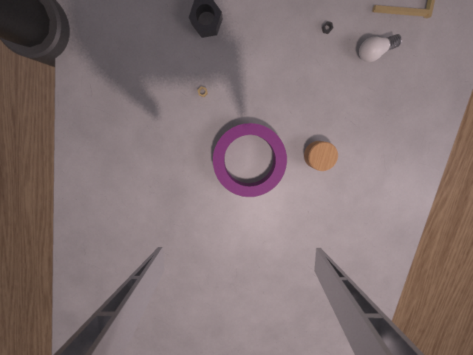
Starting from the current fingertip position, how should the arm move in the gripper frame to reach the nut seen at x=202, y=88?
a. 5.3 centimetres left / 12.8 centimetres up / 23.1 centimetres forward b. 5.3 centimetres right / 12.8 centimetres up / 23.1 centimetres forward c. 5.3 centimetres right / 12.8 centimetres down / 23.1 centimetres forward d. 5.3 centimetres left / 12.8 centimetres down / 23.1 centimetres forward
a. 5.3 centimetres left / 12.8 centimetres up / 23.1 centimetres forward
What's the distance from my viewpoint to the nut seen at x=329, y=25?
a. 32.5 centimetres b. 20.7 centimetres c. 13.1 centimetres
a. 32.5 centimetres
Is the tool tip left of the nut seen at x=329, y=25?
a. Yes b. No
a. Yes
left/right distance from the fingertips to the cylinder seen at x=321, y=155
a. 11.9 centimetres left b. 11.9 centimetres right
b. 11.9 centimetres right
